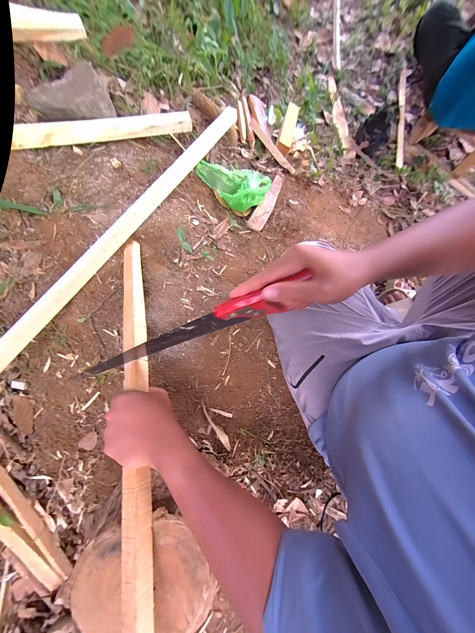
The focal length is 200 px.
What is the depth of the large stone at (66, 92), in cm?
49.6
